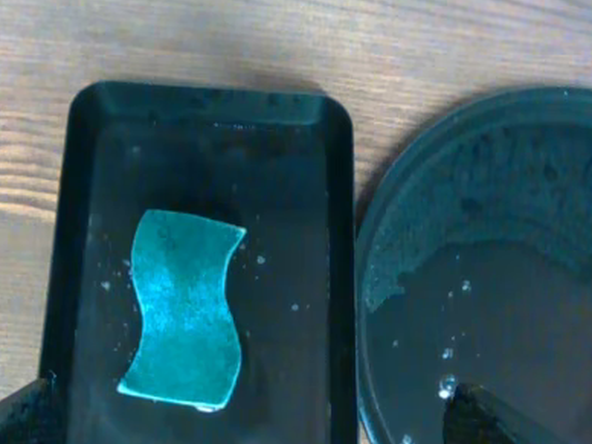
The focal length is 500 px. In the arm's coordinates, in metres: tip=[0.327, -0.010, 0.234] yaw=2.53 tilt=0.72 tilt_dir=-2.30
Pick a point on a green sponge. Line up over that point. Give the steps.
Green sponge: at (183, 308)
Spot straight below the gripper: (218, 379)
Gap right in the picture ~ -0.022 m
Gap up in the picture ~ 0.042 m
Picture right, in the arm's axes = (cos(yaw), sin(yaw)) = (cos(2.53), sin(2.53)) = (-0.819, 0.574)
Picture up, in the arm's axes = (-sin(yaw), cos(yaw)) = (-0.574, -0.819)
Move = gap right * picture right + gap up * picture up = -0.022 * (-0.819, 0.574) + 0.042 * (-0.574, -0.819) = (-0.006, -0.047) m
Target = tip + move = (0.327, -0.010) + (-0.006, -0.047) = (0.321, -0.057) m
Distance to move = sqrt((-0.006)**2 + (-0.047)**2) = 0.047 m
Lined up before the move (within 0.02 m)? 0.047 >= 0.02, so no
